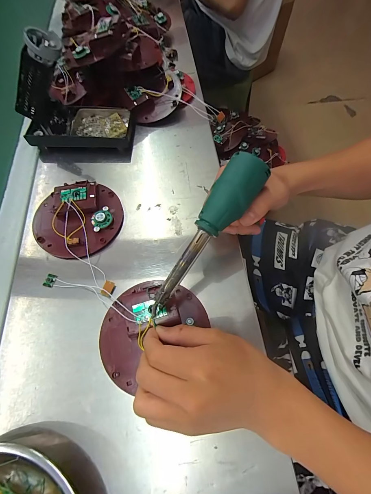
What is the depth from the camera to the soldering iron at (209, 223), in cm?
23.9
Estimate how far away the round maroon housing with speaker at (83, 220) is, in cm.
32.0
